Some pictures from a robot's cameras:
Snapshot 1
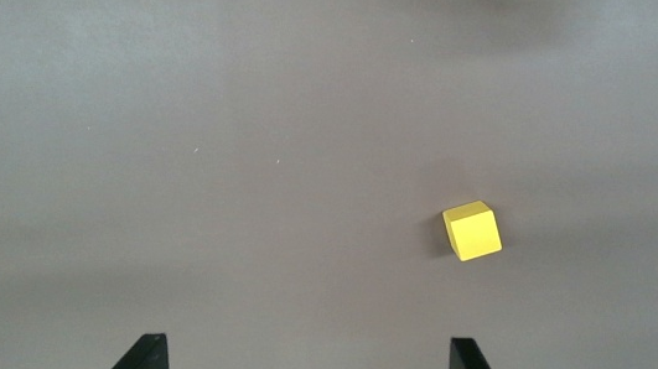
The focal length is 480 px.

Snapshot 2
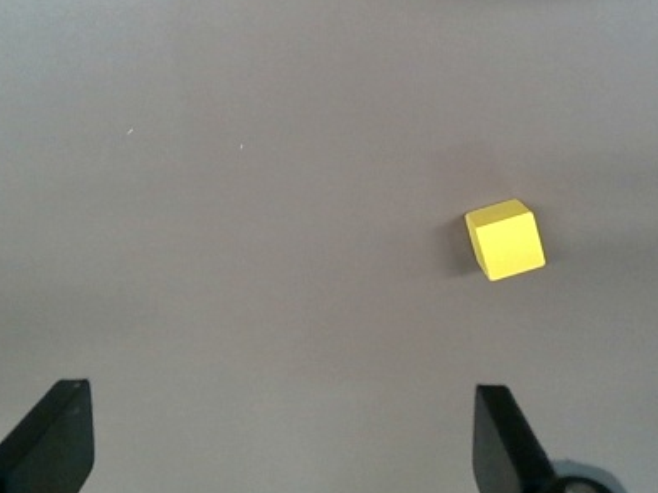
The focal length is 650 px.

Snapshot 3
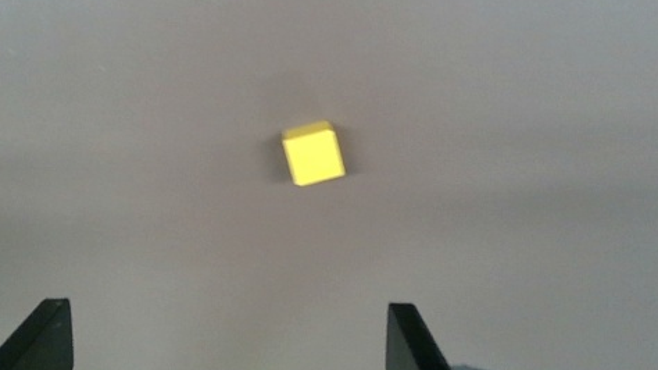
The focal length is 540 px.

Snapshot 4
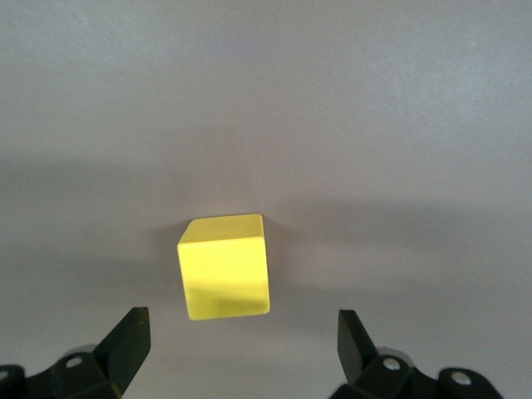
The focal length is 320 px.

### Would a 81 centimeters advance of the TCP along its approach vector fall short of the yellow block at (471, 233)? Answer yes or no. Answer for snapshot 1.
No

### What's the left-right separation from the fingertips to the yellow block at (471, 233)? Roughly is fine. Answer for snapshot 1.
Right 16 centimeters

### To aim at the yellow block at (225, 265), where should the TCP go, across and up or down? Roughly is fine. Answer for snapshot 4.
Left 1 centimeter; up 2 centimeters

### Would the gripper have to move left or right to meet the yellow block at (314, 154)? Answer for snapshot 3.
Right

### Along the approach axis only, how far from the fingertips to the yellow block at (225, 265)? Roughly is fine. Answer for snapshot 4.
3 centimeters

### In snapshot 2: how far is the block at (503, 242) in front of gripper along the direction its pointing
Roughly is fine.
38 centimeters

